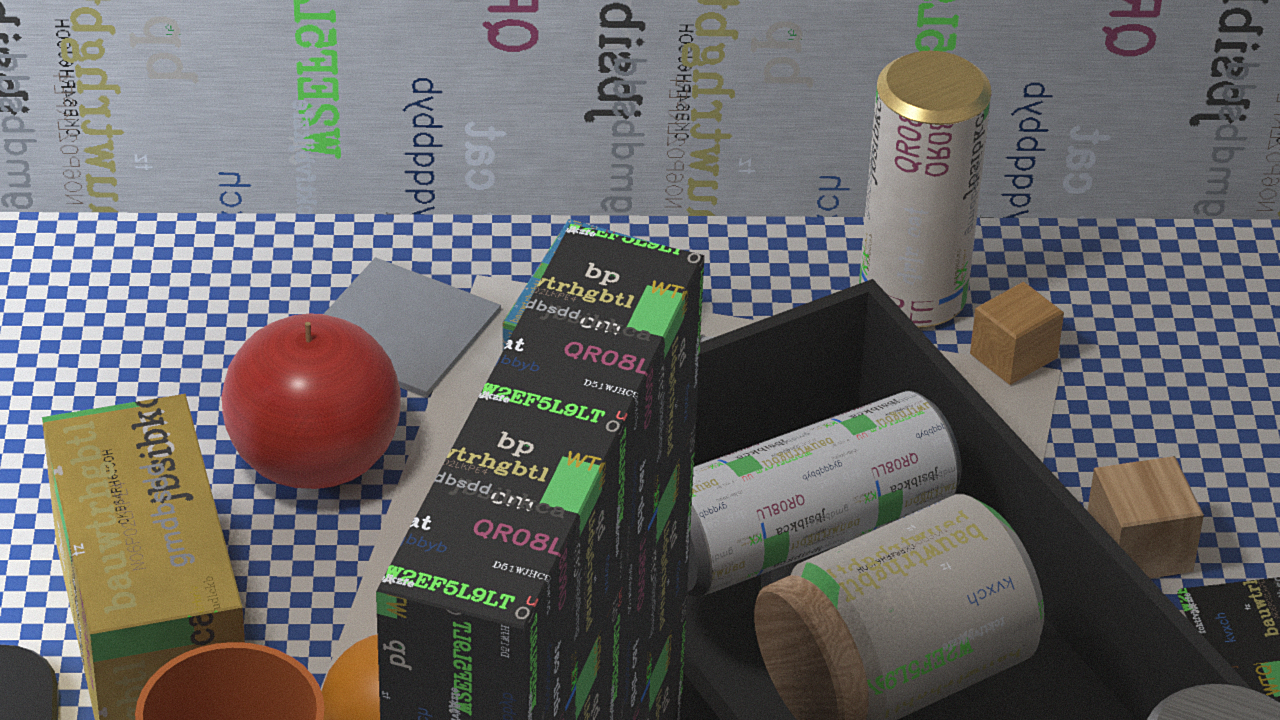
Measured point to point, the block at pixel (1149, 513) and the can at pixel (817, 489) are 0.16 m apart.
Pixel (767, 212) and the block at pixel (1149, 513) differ in depth, and the closer of them is the block at pixel (1149, 513).
Along the camera's viewing axis, the can at pixel (817, 489) is 1.56 m out.
The estimated distance from pixel (1092, 566) to pixel (405, 21) is 0.61 m.
Comparing pixel (405, 21) with pixel (1085, 540), the object at greater depth is pixel (405, 21).
The distance from the camera to the box at pixel (137, 544) is 1.53 m.
